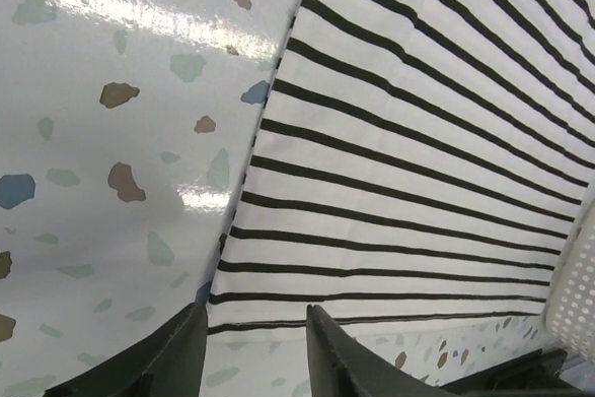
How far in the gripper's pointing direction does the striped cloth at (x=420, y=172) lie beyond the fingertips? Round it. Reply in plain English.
Measured along the approach axis, the fingertips are short of the striped cloth at (x=420, y=172) by 0.13 m.

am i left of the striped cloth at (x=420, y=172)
Yep

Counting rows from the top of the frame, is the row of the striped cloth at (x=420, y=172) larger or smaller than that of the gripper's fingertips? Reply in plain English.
The row number is smaller for the striped cloth at (x=420, y=172).

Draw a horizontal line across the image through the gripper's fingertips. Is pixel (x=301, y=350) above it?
Nope.

